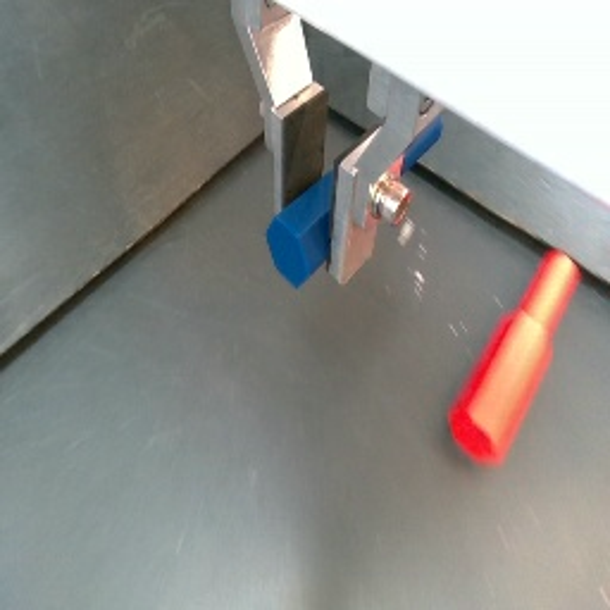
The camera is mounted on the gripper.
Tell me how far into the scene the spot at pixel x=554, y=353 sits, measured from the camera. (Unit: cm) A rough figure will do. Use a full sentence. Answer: The spot at pixel x=554, y=353 appears at a camera distance of 19 cm.
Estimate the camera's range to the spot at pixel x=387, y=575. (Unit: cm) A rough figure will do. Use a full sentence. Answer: The range from the camera to the spot at pixel x=387, y=575 is 15 cm.
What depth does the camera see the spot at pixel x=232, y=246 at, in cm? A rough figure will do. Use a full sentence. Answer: Relative to the camera, the spot at pixel x=232, y=246 sits at a depth of 23 cm.
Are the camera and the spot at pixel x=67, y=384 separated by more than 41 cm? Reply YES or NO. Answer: NO
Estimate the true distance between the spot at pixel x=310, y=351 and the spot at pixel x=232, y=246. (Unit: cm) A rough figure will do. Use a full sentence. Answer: As the crow flies, the spot at pixel x=310, y=351 to the spot at pixel x=232, y=246 is 7 cm.
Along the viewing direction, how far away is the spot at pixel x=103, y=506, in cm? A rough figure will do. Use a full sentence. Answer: From where the picture was taken, the spot at pixel x=103, y=506 is about 16 cm away.
